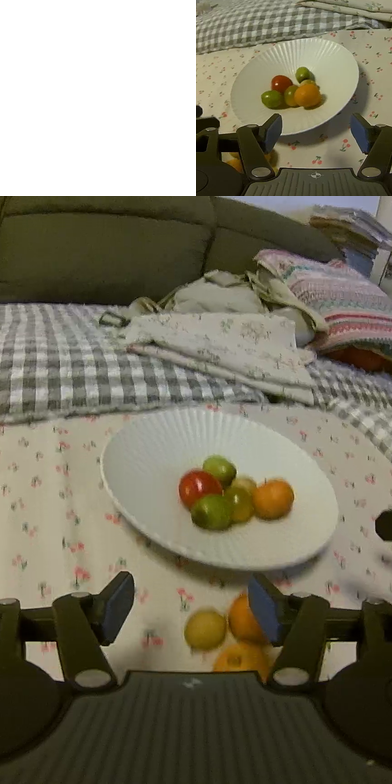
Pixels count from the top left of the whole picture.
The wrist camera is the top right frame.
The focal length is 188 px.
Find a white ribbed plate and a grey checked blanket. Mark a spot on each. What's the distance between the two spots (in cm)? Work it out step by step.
White ribbed plate: at (266, 74), depth ≈ 34.4 cm
Grey checked blanket: at (255, 21), depth ≈ 48.0 cm
Offset in the image plane ≈ 15.9 cm
Depth offset = 48.0 - 34.4 = 13.6 cm
Straight-line distance = √(offset in the image plane² + depth offset²) = √(15.9² + 13.6²) = 20.9 cm
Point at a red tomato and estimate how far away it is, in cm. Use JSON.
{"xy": [280, 83], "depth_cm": 30.1}
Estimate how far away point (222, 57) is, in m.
0.474
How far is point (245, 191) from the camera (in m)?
0.047
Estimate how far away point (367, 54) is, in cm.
35.3
